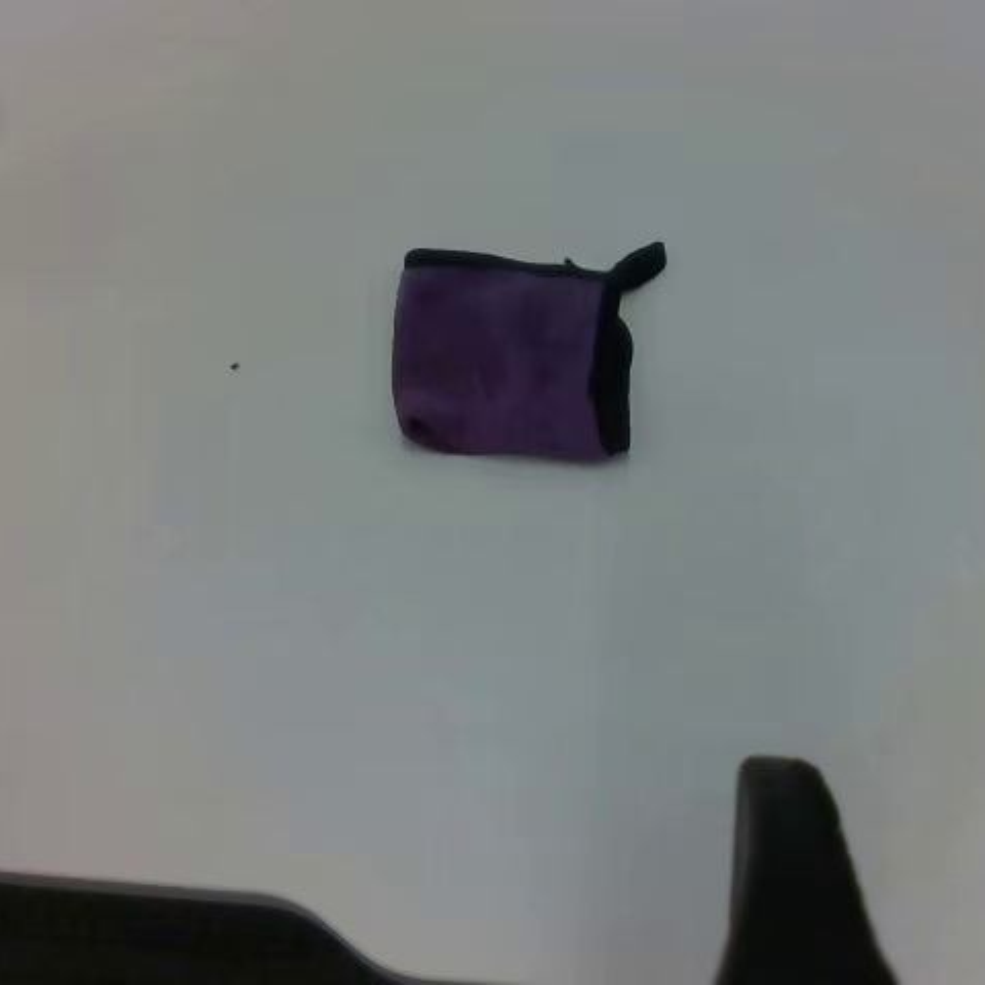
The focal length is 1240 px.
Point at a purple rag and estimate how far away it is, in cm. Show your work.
Position in the image: (514, 353)
Edges: (394, 336), (629, 352)
Apparent size = √((629 − 394)² + (352 − 336)²) = 236 px
True size ≈ 11.2 cm
Depth = focal length × true size / apparent size = 1240 × 11.2 / 236 = 58.8 cm
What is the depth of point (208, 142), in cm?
67.5
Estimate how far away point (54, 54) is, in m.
0.706
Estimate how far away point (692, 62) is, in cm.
71.8
